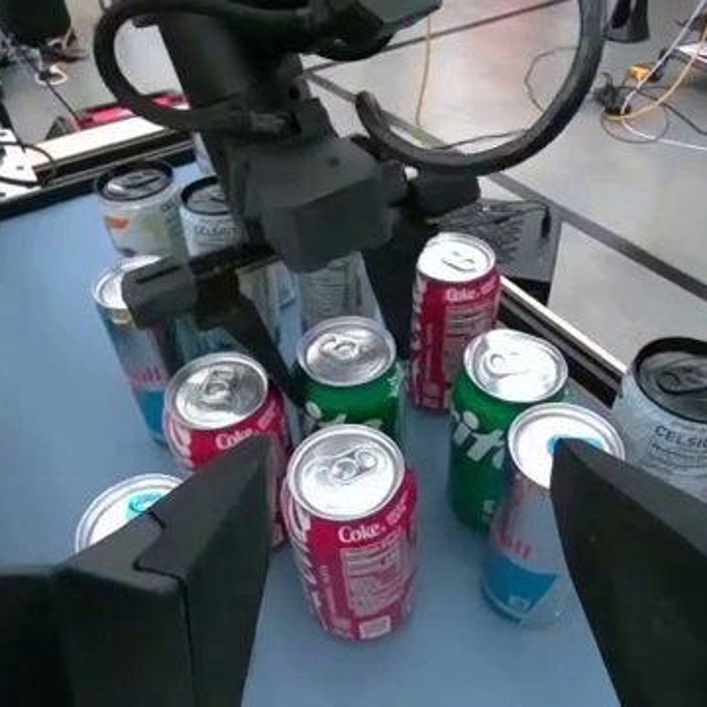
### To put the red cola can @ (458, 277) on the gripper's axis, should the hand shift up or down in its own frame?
For pointing at the red cola can @ (458, 277), the required vertical shift in gripper coordinates is down.

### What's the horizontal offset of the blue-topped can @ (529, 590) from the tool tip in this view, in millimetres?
Roughly 70 mm to the right for the blue-topped can @ (529, 590).

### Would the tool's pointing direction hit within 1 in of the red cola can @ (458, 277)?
nope

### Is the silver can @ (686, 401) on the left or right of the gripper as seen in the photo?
I'd say right.

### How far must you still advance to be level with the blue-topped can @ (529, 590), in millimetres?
171 mm in the pointing direction.

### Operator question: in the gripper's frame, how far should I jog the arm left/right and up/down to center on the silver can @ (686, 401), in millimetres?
Aligning the claw with the silver can @ (686, 401) in the gripper's frame takes 125 mm to the right and 60 mm down.

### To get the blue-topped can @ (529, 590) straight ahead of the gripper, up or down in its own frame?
To aim directly at the blue-topped can @ (529, 590), the end effector must shift, in its own frame, down.

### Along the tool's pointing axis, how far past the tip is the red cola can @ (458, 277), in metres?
Still 0.295 m.

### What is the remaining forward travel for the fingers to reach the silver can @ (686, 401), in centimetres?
Estimated 15.7 cm.

